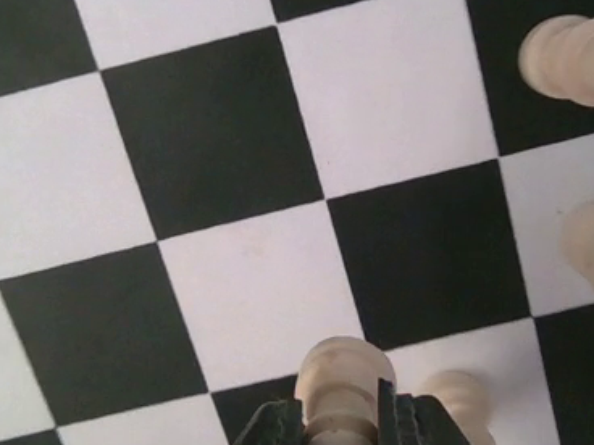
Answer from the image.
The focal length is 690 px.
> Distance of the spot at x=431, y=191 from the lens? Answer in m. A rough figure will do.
About 0.14 metres from the camera.
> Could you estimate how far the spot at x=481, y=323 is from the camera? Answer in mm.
About 152 millimetres from the camera.
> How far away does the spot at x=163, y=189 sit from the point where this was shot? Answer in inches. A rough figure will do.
6 inches.
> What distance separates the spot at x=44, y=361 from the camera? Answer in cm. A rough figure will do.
It's 16 centimetres away.
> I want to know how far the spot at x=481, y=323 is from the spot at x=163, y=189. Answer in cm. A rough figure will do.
About 7 centimetres.
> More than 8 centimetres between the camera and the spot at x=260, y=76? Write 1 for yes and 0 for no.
1
